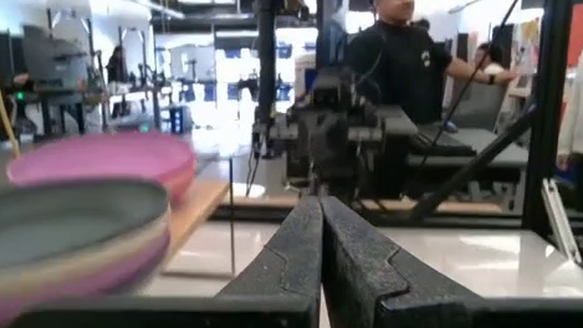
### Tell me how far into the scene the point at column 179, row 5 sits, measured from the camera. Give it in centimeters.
463.7 cm from the camera.

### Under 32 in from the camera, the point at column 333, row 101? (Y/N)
Y

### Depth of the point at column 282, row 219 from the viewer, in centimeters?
Roughly 80.1 cm.

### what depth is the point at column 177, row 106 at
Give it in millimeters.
I'd say 4662 mm.

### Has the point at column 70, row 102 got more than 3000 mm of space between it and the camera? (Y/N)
Y

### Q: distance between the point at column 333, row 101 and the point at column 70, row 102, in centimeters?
Estimated: 395.5 cm.

